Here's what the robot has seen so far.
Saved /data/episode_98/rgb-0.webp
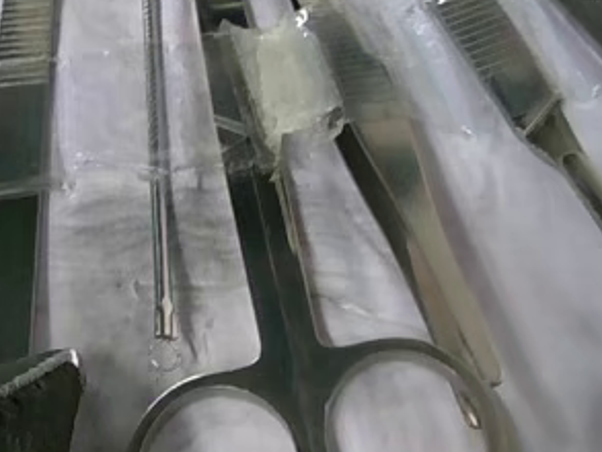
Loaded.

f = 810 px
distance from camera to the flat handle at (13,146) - 5.1 inches
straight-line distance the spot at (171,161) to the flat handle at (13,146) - 1.0 inches
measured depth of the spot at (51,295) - 4.4 inches
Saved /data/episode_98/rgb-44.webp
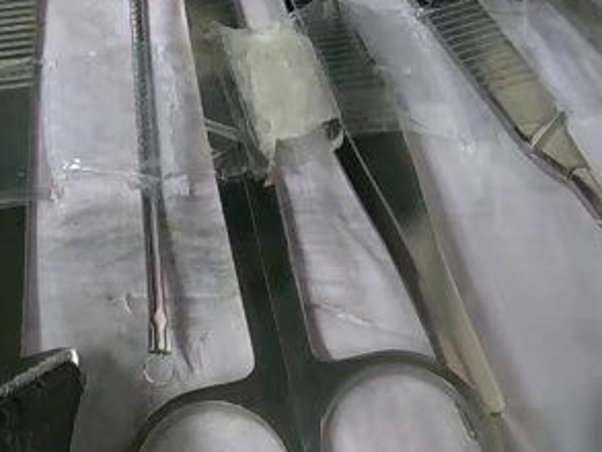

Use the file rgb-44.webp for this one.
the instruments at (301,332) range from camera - 4.3 inches
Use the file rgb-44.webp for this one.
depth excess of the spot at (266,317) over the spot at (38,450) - 1.1 inches
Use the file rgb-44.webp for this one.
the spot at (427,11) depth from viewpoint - 6.0 inches
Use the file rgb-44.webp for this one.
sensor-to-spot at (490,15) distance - 6.0 inches
